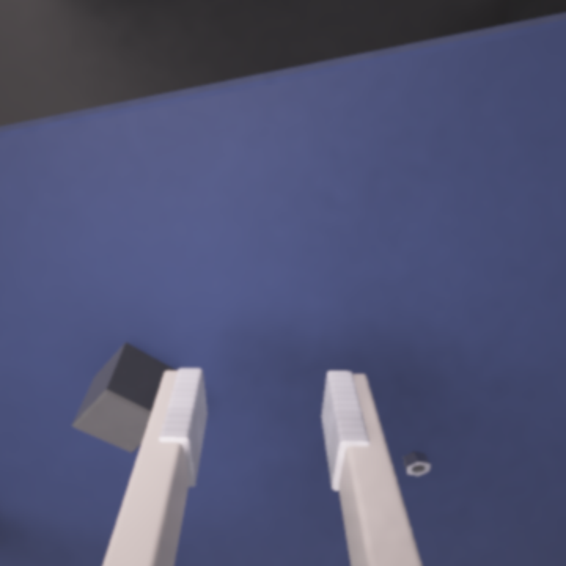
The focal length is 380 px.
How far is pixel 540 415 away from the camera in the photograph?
27.6 centimetres

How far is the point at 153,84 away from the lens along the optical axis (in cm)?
92.9

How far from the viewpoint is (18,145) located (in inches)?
6.04

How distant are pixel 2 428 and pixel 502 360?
332 mm

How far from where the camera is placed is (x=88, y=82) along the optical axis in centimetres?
91.4

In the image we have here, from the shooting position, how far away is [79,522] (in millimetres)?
326

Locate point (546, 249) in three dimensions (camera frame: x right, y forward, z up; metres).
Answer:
(0.130, 0.201, 0.017)

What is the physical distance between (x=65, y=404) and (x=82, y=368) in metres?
0.039

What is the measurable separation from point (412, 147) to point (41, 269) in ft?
0.610

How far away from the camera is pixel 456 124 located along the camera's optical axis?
16.4 cm

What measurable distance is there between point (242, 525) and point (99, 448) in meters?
0.155

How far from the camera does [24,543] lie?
0.342 metres

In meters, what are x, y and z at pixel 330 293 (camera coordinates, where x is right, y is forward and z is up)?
(0.024, 0.207, -0.005)

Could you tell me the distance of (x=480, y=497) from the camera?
0.334 m
